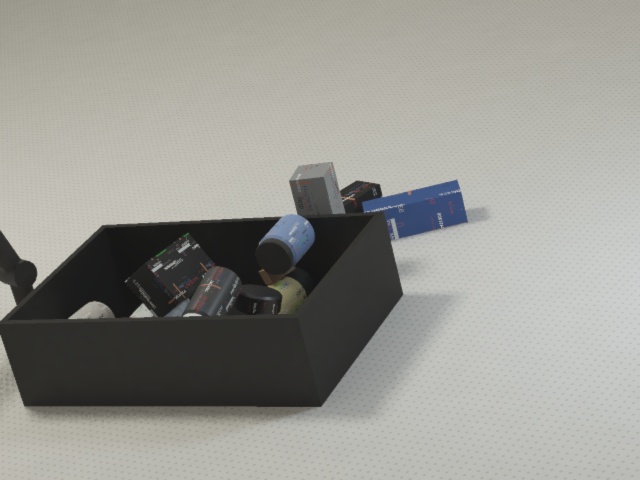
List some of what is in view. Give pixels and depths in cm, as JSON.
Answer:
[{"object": "jar", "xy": [215, 293], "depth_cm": 330.8}]

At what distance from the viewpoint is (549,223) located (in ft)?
12.069

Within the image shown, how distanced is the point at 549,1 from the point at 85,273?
1778 mm

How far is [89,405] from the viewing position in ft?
11.212

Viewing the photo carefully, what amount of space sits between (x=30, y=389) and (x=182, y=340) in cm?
35.7

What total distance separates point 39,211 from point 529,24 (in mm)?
1322

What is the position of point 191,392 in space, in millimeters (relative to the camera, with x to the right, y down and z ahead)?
(-221, 263, 3312)

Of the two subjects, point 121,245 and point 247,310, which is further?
point 121,245

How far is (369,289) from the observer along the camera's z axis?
11.177 ft

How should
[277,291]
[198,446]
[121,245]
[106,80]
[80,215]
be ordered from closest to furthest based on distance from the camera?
1. [198,446]
2. [277,291]
3. [121,245]
4. [80,215]
5. [106,80]

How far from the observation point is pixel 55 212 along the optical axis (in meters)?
4.357

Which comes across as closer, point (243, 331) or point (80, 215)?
point (243, 331)

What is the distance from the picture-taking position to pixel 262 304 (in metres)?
3.369

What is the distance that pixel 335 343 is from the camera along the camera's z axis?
10.742ft

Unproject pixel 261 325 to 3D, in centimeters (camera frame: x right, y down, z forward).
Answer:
(-9.7, 14.2, 318.7)

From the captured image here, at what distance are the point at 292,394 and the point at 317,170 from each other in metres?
0.539

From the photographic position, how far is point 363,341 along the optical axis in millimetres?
3376

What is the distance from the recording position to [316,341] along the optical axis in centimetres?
320.9
